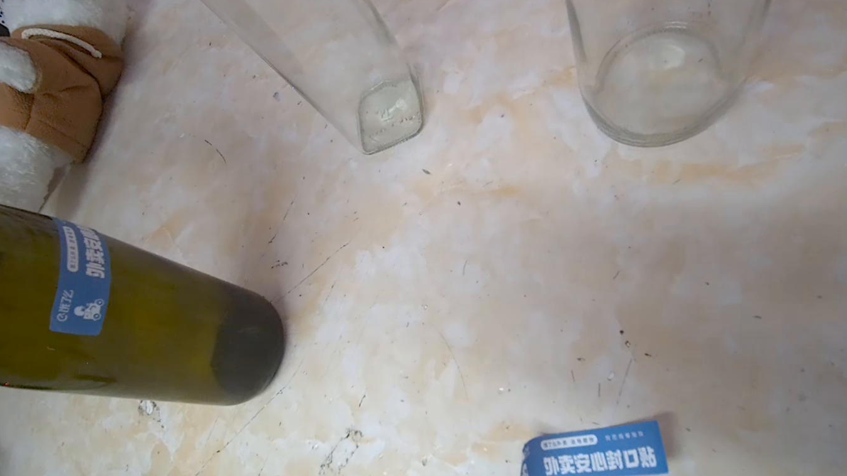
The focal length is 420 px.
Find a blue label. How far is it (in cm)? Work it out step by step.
Position in the image: (80, 281)
Edges: (78, 334), (83, 228)
Apparent size = √((83 - 78)² + (334 - 228)²) = 106 px
Actual size ≈ 4.9 cm
Distance = focal length × actual size / apparent size = 420 × 4.9 / 106 = 19.4 cm
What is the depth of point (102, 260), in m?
0.202
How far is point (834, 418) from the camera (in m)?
0.168
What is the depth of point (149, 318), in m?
0.216
